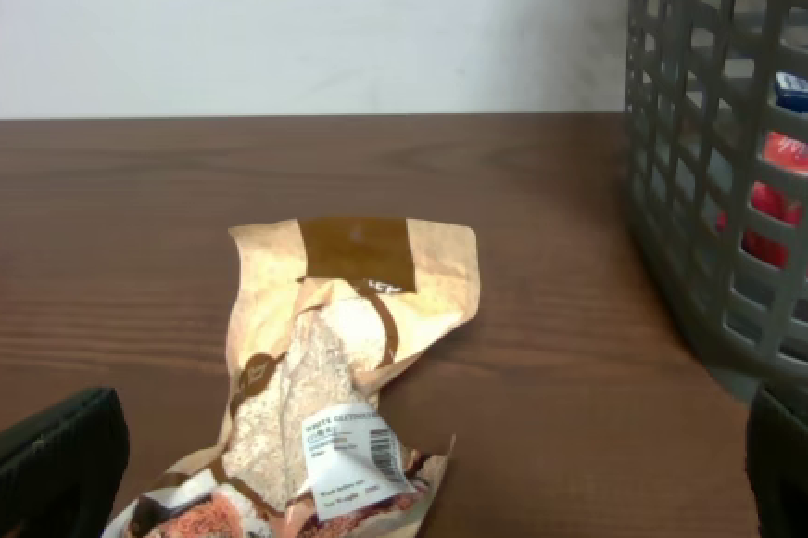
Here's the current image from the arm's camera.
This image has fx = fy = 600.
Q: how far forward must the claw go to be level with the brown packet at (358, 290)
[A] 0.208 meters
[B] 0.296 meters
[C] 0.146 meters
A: [A]
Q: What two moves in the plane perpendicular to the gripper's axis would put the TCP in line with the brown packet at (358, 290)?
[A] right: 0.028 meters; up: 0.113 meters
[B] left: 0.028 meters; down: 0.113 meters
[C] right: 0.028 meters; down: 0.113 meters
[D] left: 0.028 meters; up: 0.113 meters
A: [B]
